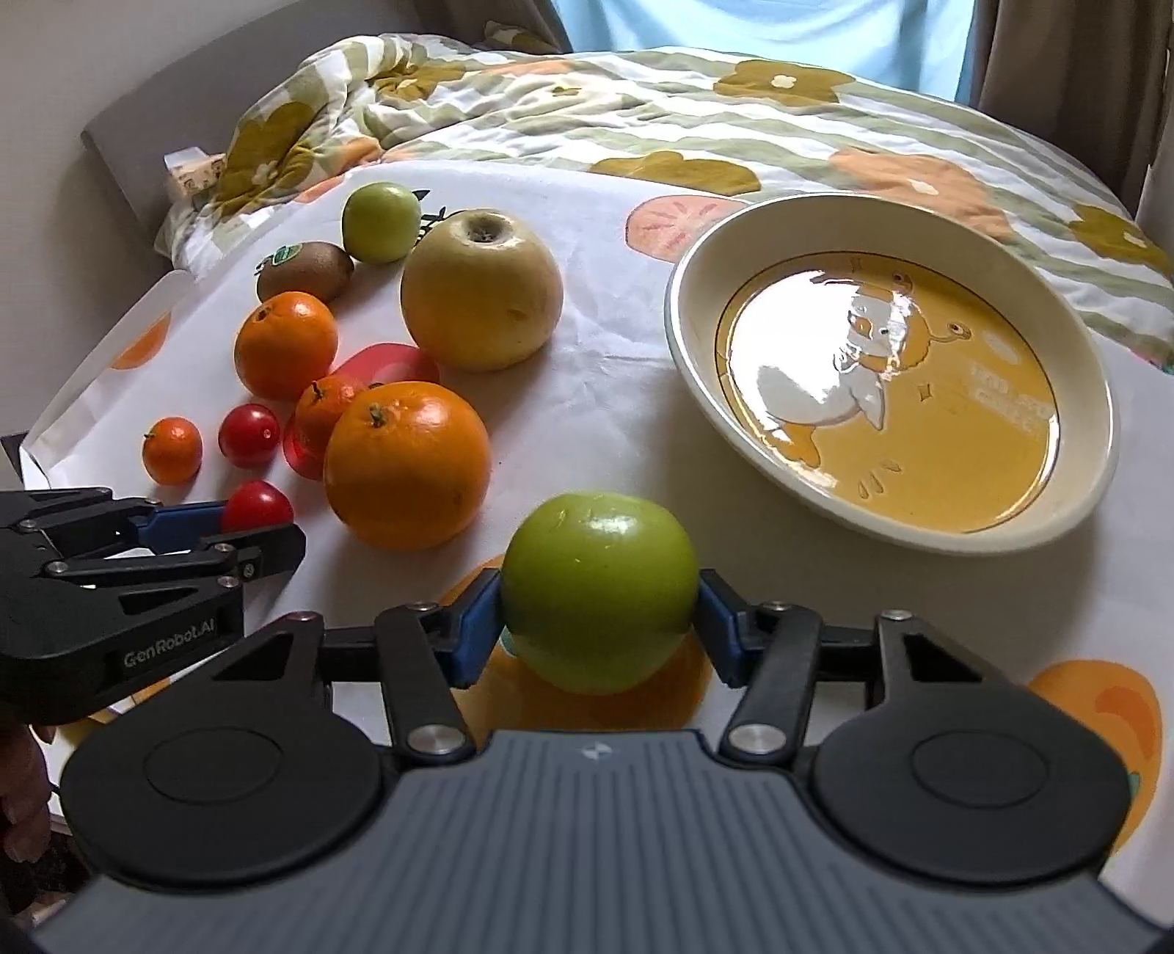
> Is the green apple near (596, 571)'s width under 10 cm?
Yes.
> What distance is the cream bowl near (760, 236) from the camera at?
23.6 cm.
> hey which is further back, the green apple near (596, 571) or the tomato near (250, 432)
The tomato.
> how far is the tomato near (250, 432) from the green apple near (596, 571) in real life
18.6 cm.
